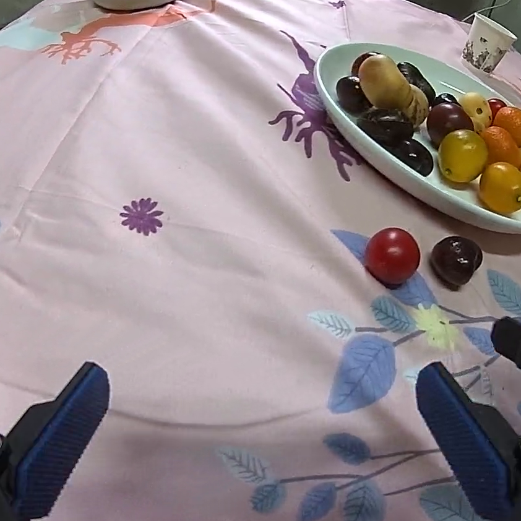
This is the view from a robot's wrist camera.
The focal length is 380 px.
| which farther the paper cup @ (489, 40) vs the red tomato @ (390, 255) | paper cup |
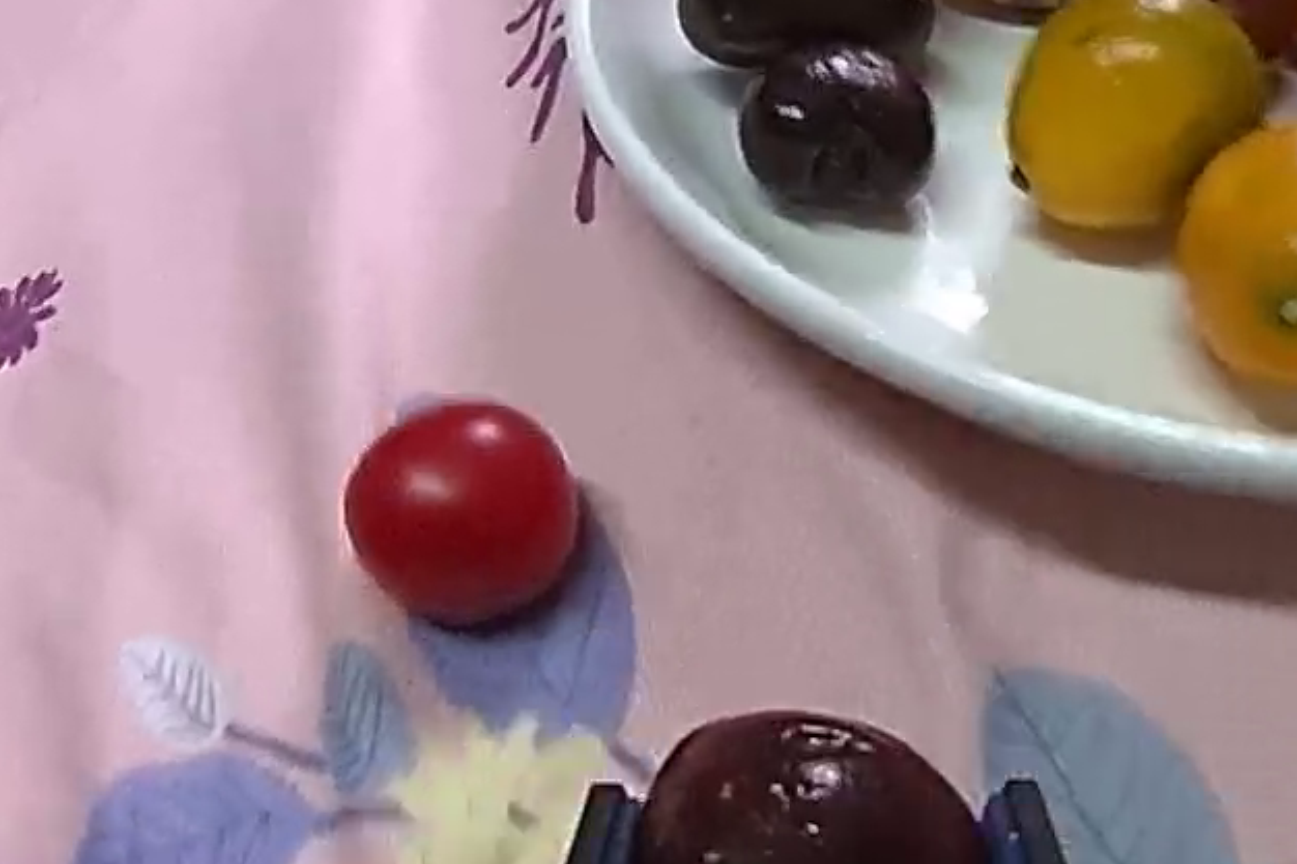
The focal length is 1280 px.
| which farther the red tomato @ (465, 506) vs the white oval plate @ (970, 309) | white oval plate |
